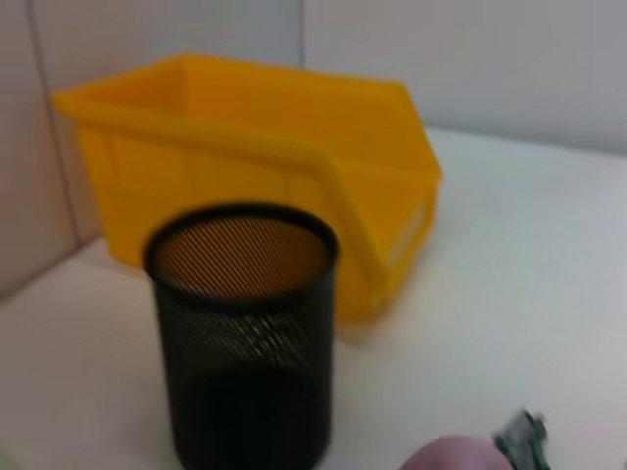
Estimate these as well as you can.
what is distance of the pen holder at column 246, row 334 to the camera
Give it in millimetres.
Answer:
224
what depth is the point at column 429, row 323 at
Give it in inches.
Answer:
14.8
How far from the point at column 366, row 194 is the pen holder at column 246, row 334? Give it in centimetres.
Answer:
23.9
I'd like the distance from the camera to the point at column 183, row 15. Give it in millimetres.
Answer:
507
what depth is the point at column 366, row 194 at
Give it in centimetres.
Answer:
44.3
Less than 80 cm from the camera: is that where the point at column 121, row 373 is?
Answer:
yes
